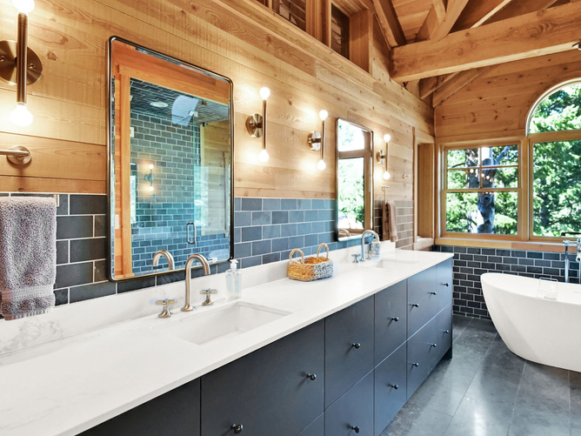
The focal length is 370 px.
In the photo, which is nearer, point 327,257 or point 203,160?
point 203,160

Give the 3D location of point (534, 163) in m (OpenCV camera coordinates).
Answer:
(2.77, -0.62, 3.93)

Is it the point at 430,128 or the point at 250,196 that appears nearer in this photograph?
the point at 250,196

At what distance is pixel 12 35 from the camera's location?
120 cm

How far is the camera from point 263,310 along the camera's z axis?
66.3 inches

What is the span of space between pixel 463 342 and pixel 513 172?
2046 millimetres

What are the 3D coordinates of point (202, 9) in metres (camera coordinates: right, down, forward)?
(-0.41, -1.00, 1.76)

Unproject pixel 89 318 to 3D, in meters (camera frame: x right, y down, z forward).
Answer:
(-0.70, 0.35, 1.39)

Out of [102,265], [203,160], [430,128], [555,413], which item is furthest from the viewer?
[430,128]

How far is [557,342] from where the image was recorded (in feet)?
9.28

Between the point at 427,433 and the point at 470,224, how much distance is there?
2947 millimetres

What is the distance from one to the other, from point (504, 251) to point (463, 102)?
6.02 feet

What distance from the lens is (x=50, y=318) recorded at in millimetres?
1300

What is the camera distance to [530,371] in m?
2.86

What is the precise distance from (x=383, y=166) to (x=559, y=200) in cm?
216

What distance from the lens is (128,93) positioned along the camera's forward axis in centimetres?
150

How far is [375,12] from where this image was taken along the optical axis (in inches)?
125

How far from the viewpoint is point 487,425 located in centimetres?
221

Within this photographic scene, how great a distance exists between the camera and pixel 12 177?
4.00 feet

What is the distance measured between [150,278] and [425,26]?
3433 mm

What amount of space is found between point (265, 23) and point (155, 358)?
1823mm

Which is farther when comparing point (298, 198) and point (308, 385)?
point (298, 198)

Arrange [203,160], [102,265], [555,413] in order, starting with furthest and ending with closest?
[555,413]
[203,160]
[102,265]
